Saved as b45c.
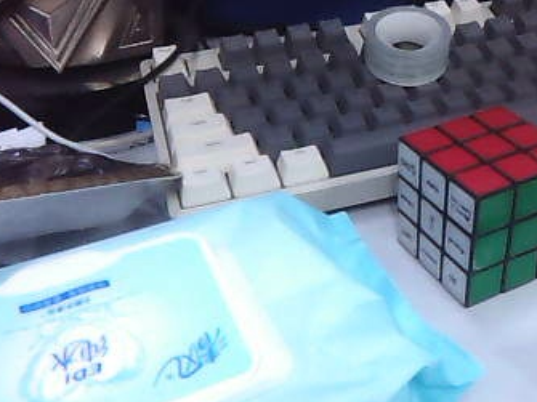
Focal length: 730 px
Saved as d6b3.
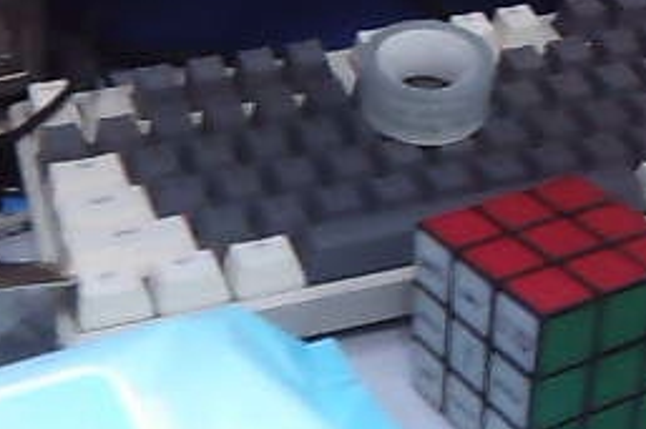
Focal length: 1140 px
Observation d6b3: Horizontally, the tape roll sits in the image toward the right.
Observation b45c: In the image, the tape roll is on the right.
